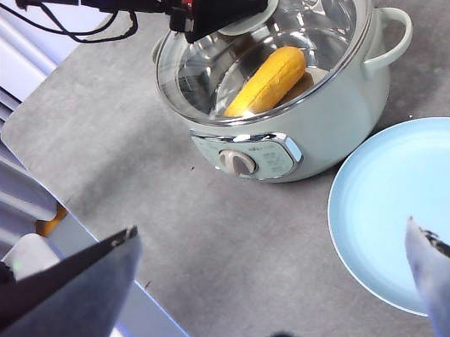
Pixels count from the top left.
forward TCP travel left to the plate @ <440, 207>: 221 millimetres
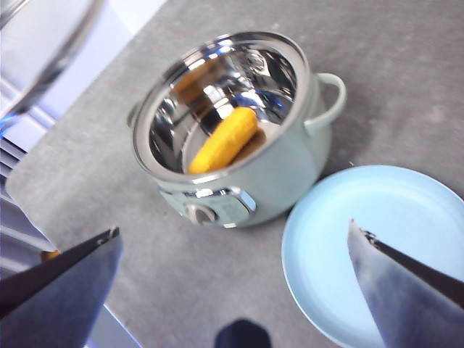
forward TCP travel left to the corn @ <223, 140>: 298 millimetres
